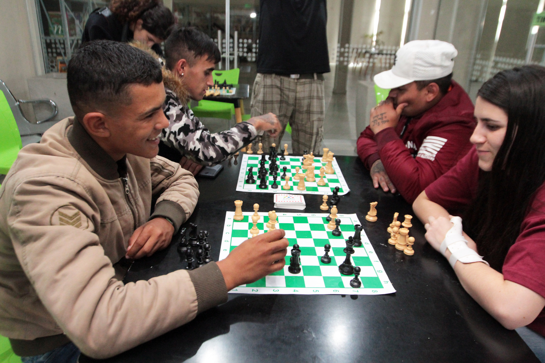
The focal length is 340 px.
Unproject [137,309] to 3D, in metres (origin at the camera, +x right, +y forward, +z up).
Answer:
(-0.32, 0.80, -0.30)

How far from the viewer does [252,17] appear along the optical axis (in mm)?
5055

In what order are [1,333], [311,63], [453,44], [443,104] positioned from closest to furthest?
[1,333]
[443,104]
[311,63]
[453,44]

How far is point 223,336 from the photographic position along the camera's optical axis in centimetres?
83

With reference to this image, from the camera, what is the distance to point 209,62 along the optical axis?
6.31 ft

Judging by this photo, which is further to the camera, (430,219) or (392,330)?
(430,219)

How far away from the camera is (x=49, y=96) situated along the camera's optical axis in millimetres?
4473

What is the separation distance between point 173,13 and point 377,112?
361 cm

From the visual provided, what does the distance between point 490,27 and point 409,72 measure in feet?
8.18

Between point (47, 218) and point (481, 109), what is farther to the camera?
point (481, 109)

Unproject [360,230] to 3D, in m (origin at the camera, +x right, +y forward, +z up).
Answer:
(0.32, 1.25, -0.18)

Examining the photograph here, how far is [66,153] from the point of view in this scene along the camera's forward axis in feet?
3.35

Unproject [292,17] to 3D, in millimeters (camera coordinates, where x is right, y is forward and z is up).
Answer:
(171, 2855, 1380)

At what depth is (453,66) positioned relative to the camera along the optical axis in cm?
191

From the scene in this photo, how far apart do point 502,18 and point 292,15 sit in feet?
7.07

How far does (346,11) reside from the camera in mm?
4891

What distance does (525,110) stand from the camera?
3.73 ft

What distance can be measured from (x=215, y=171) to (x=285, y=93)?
1455 millimetres

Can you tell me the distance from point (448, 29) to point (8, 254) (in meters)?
5.18

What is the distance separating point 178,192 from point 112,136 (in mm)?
364

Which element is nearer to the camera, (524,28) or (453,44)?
(524,28)

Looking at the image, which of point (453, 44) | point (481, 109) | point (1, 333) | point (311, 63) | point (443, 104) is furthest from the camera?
point (453, 44)

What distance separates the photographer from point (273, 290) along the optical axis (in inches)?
39.3
